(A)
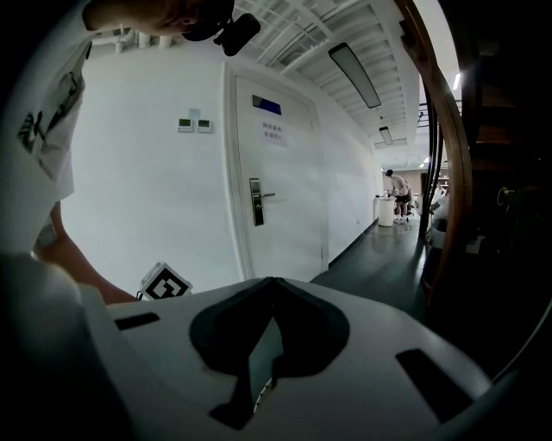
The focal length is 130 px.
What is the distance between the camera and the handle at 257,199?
~36.2 inches
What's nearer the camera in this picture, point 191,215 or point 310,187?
Point 191,215
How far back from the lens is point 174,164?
~22.9 inches
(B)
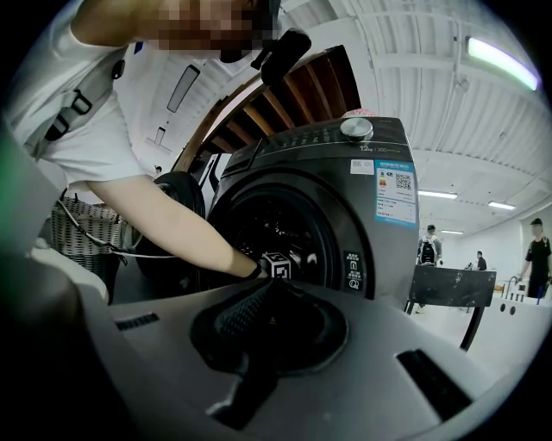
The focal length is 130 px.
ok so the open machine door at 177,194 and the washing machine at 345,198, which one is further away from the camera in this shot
The open machine door
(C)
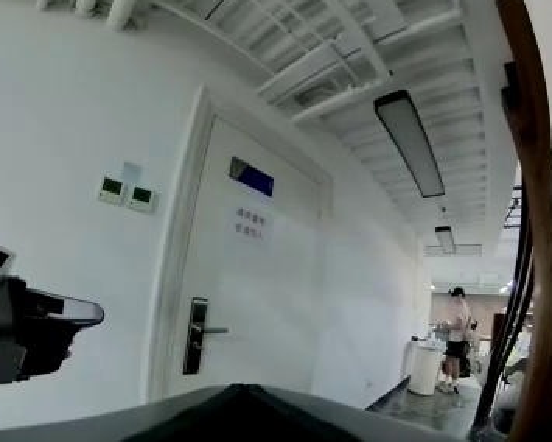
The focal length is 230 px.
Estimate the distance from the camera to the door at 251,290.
~44.1 inches
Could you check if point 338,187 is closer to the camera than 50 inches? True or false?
False
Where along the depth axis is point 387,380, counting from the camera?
~96.8 inches
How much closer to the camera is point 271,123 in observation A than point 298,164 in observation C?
23.0 inches
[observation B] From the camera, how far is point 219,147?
~59.8 inches
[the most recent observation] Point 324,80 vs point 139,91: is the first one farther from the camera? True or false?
True
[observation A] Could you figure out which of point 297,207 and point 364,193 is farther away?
Point 364,193
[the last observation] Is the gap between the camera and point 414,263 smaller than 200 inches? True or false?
True
